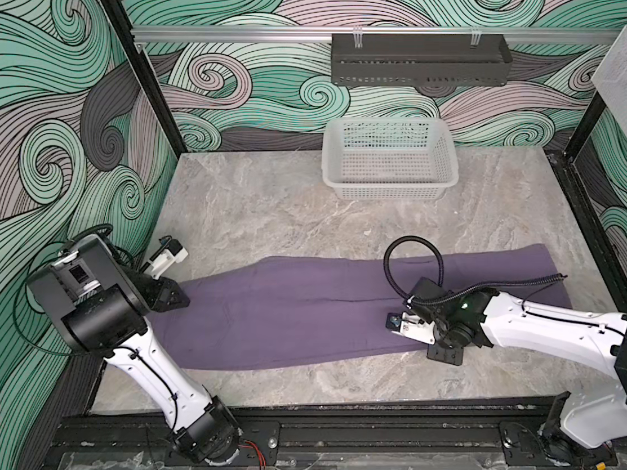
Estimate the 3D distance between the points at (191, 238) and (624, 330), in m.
0.929
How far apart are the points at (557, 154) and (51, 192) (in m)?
1.299
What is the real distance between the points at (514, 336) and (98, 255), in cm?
57.0
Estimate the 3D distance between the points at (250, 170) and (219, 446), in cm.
70.8
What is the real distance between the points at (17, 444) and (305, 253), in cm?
60.9
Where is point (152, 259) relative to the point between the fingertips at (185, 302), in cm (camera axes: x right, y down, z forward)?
-3.5, -10.9, -7.3
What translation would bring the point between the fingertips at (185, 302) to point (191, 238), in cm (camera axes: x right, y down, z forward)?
-3.7, -12.7, 12.4
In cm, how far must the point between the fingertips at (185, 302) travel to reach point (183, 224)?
23.8
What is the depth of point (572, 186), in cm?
120.7
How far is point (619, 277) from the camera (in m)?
1.025
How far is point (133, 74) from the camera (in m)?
1.031
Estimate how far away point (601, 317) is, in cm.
49.0
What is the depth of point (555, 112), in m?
1.174
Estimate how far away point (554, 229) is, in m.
1.063
